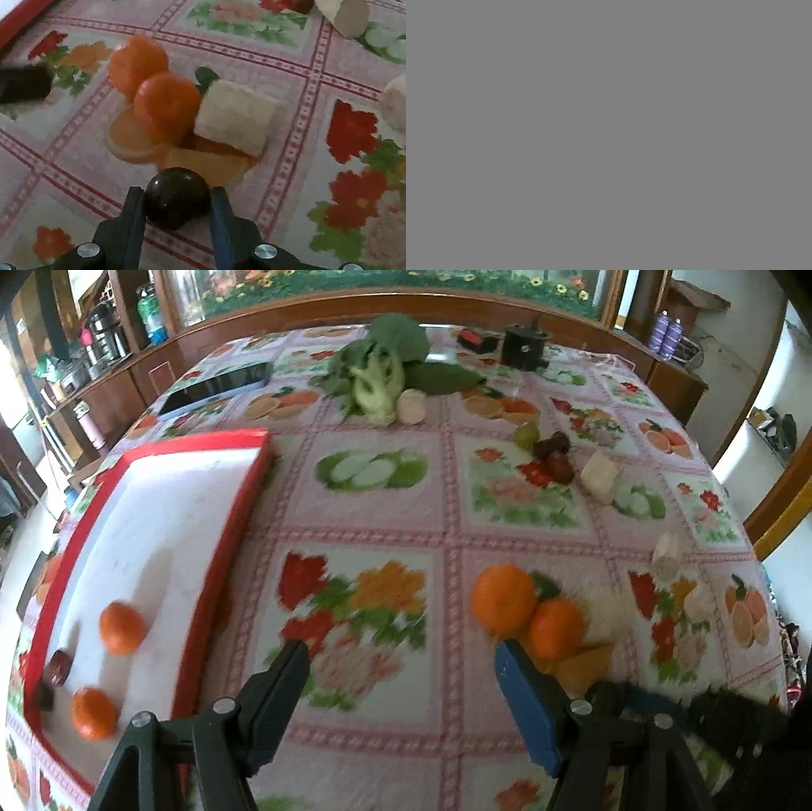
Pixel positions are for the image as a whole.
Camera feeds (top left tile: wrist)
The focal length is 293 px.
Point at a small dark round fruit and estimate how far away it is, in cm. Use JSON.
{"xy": [175, 202], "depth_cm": 11.3}
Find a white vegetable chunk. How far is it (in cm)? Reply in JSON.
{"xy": [234, 116], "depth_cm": 13.0}
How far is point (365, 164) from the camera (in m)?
0.124
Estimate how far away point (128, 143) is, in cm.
15.9
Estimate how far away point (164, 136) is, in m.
0.146
